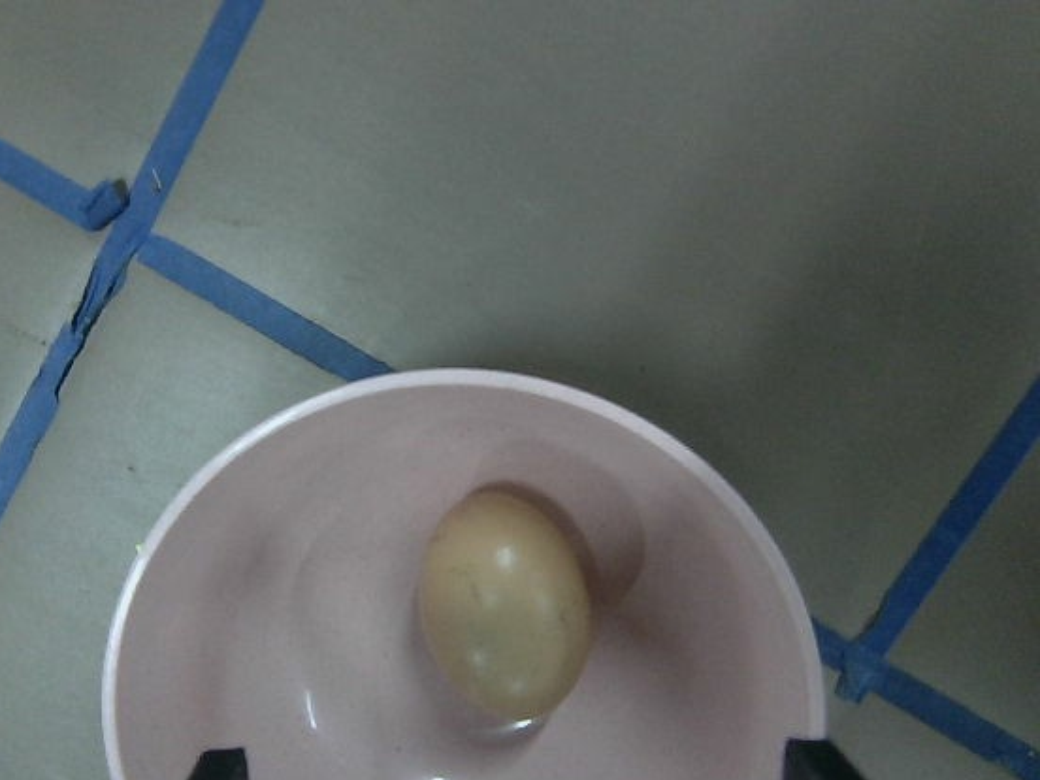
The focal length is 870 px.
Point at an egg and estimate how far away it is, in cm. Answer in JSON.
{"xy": [505, 611], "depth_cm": 20.7}
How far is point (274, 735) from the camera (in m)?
0.230
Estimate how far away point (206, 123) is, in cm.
23.3
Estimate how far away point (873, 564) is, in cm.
24.2
